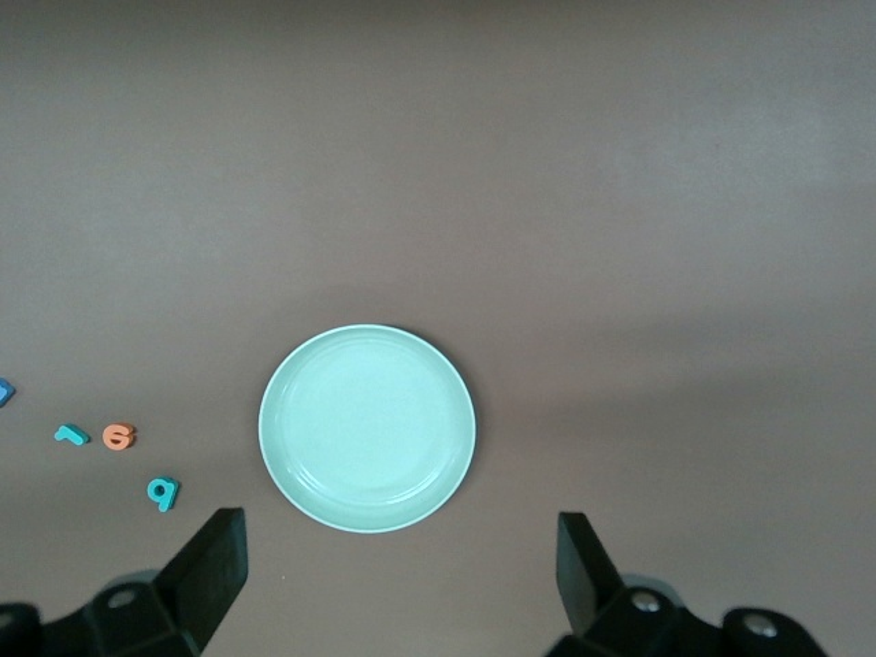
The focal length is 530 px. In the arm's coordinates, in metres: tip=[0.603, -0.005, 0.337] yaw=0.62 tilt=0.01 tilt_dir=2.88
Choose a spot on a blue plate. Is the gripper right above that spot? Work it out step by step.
Blue plate: pixel (366, 418)
Going straight down, the gripper lands at: (428, 357)
Offset right in the picture ~ -0.060 m
Offset up in the picture ~ -0.059 m
Picture right, in the arm's axes = (cos(yaw), sin(yaw)) = (cos(0.62), sin(0.62)) = (0.814, 0.581)
Picture up, in the arm's axes = (-sin(yaw), cos(yaw)) = (-0.581, 0.814)
Move = offset right * picture right + offset up * picture up = -0.060 * (0.814, 0.581) + (-0.059) * (-0.581, 0.814) = (-0.015, -0.083) m
New position = tip + move = (0.603, -0.005) + (-0.015, -0.083) = (0.588, -0.088) m
Length of the move = sqrt((-0.015)**2 + (-0.083)**2) = 0.084 m
Lined up (within 0.02 m)? 0.084 >= 0.02, so no
